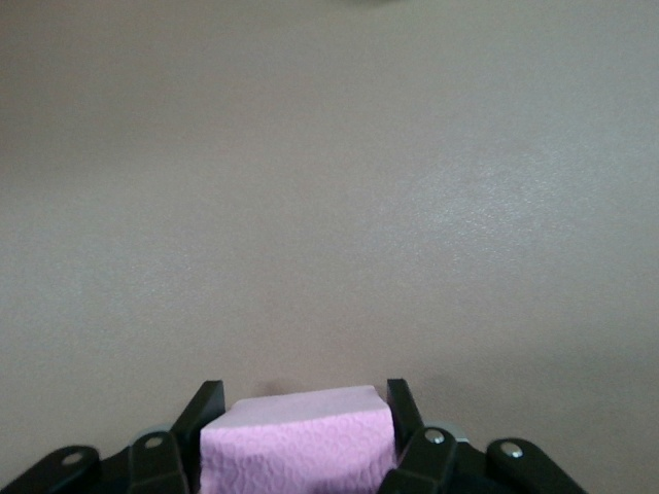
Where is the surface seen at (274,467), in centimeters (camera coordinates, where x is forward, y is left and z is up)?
(11.7, 1.7, -6.5)

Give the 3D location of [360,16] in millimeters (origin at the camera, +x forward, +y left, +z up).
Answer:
(217, -16, 127)

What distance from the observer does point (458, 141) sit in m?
0.202

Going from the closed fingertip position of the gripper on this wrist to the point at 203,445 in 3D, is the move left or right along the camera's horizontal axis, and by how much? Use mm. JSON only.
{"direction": "left", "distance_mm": 27}

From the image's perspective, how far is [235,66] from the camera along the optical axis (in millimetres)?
212

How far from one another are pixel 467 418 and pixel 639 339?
0.088 m

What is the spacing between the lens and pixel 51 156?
0.203 metres

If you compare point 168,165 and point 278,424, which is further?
point 168,165

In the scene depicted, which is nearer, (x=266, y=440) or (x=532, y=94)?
(x=266, y=440)

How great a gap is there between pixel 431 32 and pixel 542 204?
10.9 cm

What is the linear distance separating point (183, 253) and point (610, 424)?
0.684 feet

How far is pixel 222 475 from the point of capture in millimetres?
116

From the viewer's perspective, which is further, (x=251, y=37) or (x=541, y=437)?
(x=251, y=37)

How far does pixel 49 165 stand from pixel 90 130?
2.7 centimetres

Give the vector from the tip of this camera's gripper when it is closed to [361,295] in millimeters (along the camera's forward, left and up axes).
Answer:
(23, -25, 38)

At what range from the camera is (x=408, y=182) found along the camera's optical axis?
7.78 inches

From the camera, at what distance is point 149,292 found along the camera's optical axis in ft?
0.618

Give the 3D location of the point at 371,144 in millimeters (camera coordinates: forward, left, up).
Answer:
(202, -20, 53)

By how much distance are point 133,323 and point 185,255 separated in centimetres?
3.9

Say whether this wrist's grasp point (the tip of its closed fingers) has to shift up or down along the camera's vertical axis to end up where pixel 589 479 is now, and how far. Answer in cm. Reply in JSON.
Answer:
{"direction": "down", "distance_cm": 3.9}

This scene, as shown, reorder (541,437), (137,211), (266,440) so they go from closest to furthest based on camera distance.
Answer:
(266,440)
(541,437)
(137,211)

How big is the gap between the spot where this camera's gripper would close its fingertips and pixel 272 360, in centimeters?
2.5

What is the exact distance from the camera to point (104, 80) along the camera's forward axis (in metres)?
0.211

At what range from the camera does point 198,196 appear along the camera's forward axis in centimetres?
19.8

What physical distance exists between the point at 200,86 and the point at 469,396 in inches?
8.00

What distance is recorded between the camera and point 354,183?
198 millimetres

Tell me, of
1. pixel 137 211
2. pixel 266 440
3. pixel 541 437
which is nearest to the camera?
pixel 266 440
